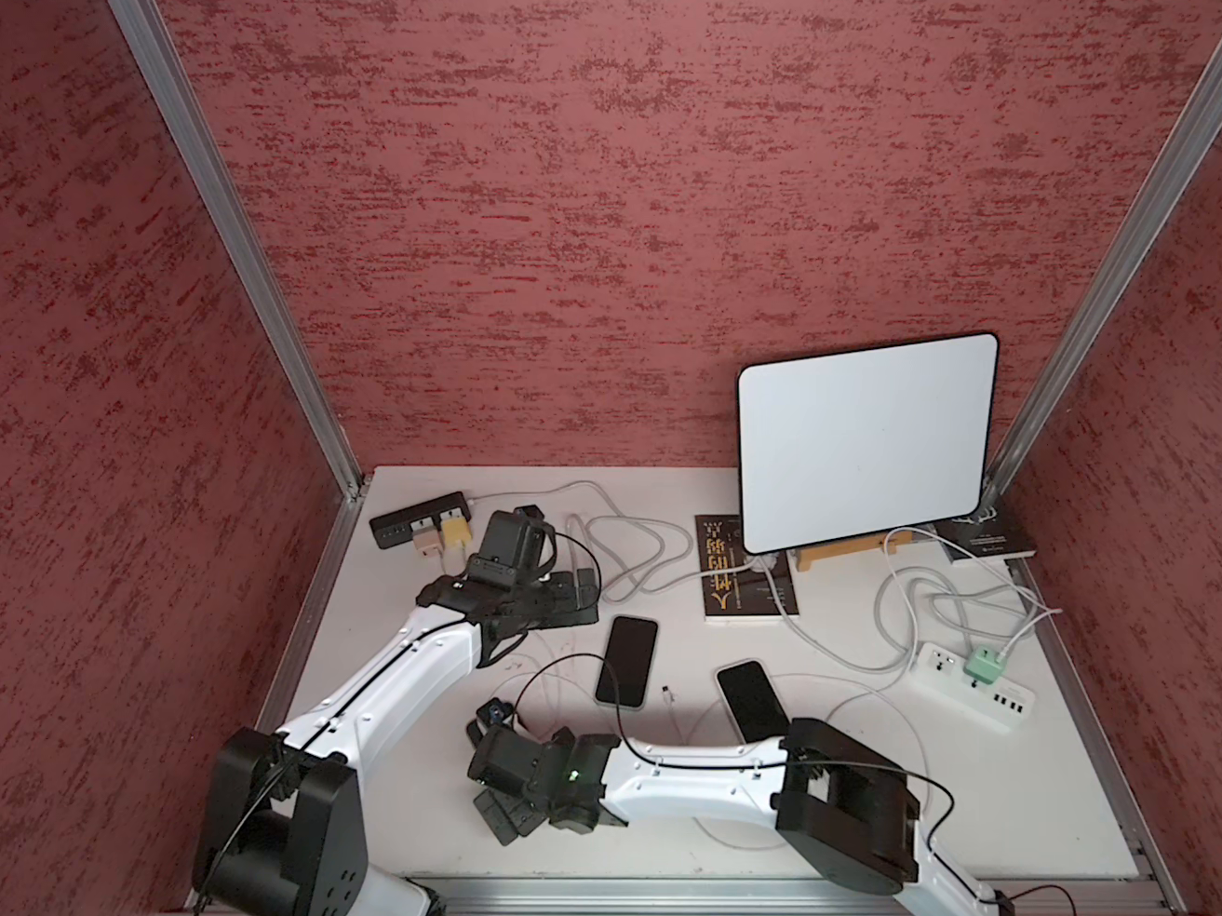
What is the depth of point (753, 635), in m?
1.028
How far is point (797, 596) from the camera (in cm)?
107.5
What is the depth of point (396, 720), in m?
0.510
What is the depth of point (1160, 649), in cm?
89.0
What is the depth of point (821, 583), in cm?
108.4
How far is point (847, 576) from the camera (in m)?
1.097
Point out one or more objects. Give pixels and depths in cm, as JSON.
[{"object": "wooden tablet stand", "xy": [804, 559], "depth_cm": 108.7}, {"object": "black power strip", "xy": [394, 529], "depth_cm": 111.5}, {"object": "black booklet right corner", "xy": [991, 534], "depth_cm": 114.2}, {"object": "white tablet panel", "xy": [867, 441], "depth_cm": 102.8}]
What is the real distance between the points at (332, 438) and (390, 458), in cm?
10.3
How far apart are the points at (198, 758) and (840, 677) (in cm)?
86.4
